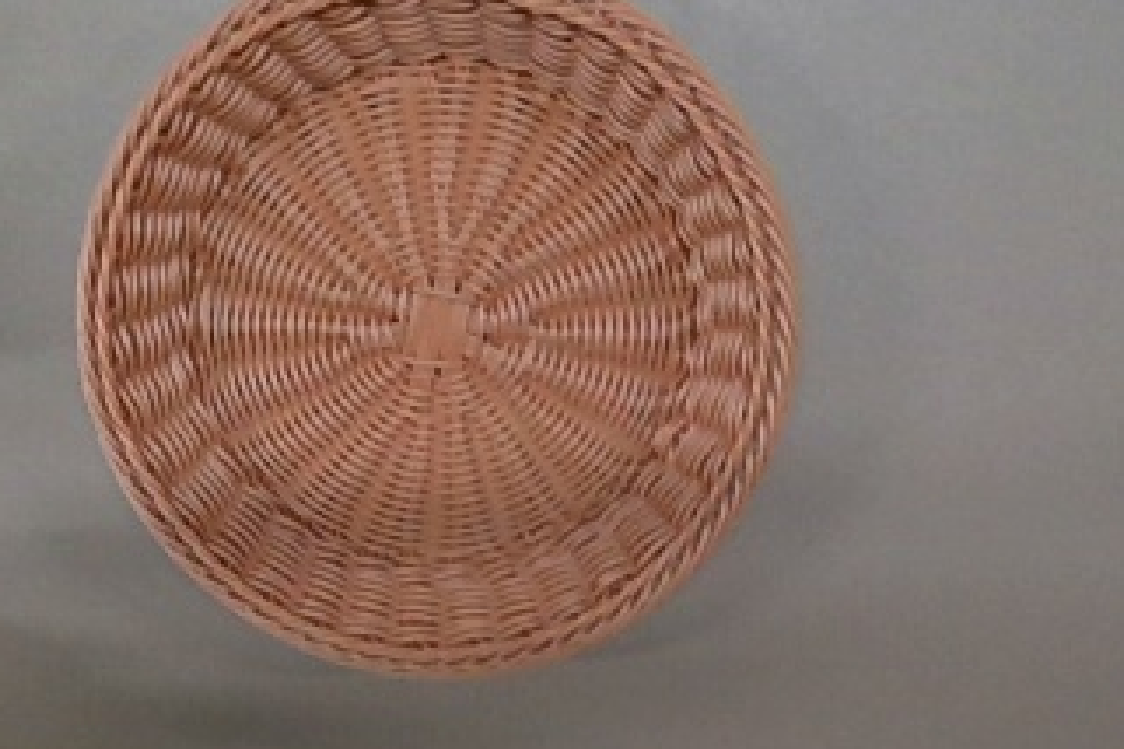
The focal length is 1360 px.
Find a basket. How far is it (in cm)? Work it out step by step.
Location: (435, 320)
Endpoints: (182, 58), (693, 568)
Size in the image = √((693 − 182)² + (568 − 58)²) = 722 px
Actual size ≈ 28.8 cm
Depth = focal length × actual size ÷ size in the image = 1360 × 28.8 ÷ 722 = 54.2 cm
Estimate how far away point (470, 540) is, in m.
0.619
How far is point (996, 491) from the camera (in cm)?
63.0
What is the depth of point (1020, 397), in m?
0.617
